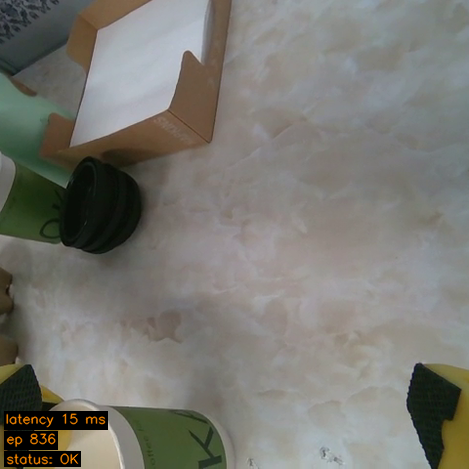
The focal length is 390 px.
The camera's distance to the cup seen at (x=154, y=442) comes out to 0.202 meters.
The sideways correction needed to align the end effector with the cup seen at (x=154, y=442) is 0.036 meters left.
